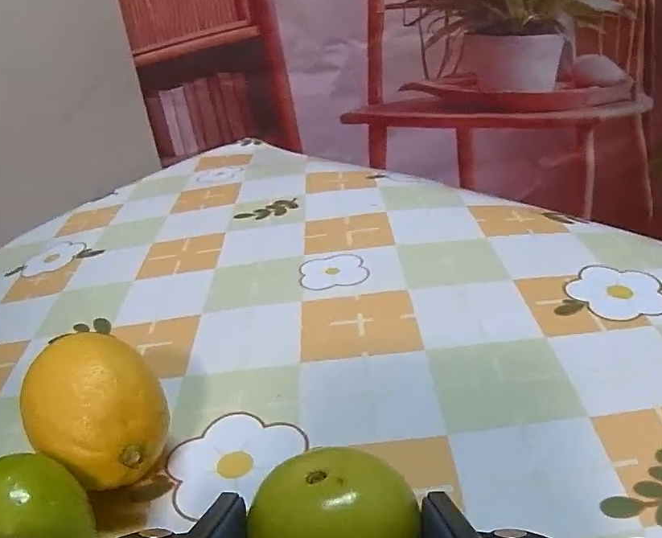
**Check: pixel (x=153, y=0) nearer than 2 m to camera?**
yes

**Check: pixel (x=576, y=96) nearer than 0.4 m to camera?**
no

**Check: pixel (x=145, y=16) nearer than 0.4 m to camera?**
no

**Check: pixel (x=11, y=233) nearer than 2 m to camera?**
yes

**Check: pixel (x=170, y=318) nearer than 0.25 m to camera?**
no

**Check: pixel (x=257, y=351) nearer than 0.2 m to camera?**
no

